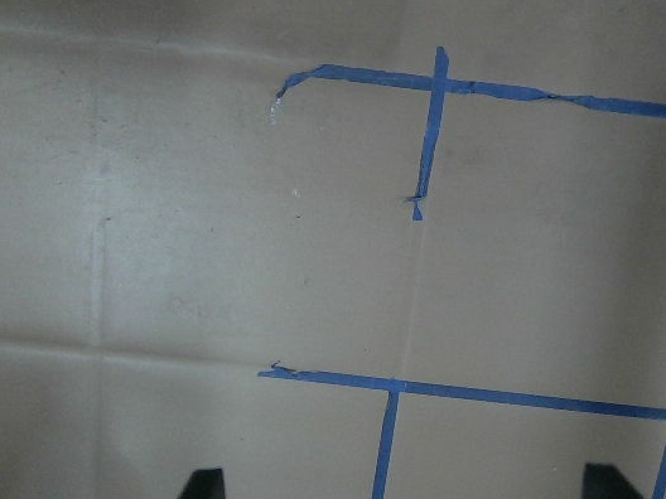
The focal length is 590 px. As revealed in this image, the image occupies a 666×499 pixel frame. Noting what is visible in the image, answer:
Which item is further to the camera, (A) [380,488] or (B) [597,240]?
(A) [380,488]

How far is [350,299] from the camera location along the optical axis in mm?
467

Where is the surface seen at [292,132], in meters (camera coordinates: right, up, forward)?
(-0.031, 0.088, 0.445)

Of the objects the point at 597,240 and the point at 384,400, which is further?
the point at 384,400

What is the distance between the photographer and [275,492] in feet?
1.646

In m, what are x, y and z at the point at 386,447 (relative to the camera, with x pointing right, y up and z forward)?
(0.045, -0.168, 0.489)

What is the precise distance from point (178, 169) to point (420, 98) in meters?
0.190

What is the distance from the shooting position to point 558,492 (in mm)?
490

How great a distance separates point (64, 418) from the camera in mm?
497

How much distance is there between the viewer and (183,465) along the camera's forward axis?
50.1 centimetres

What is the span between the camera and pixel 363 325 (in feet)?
1.544

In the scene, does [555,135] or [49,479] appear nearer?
[555,135]

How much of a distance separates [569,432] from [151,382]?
351 mm

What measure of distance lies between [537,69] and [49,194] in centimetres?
38.1

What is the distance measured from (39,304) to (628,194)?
0.471 meters

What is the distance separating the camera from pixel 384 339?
472 millimetres

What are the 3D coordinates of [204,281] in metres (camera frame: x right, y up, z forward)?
(-0.102, -0.026, 0.470)

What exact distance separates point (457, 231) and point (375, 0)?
179 mm

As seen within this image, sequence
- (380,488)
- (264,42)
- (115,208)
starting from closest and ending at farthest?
(264,42) < (115,208) < (380,488)

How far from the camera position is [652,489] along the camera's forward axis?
0.487 metres

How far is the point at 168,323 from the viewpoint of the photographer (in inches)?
18.81

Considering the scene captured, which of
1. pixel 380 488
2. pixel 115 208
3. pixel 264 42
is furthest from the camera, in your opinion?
pixel 380 488

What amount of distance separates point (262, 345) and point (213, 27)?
0.805 feet
